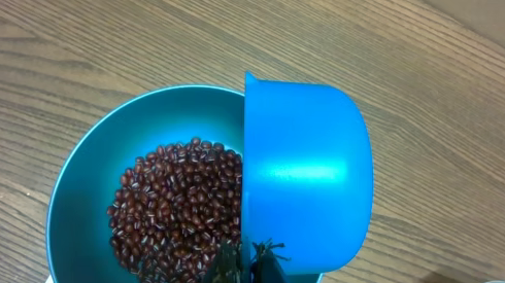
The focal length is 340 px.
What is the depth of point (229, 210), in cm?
25.1
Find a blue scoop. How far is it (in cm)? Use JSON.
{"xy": [308, 165], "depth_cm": 10.4}
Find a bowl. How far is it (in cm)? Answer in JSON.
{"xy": [175, 113], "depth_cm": 23.4}
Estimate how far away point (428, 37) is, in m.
0.39
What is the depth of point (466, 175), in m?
0.36
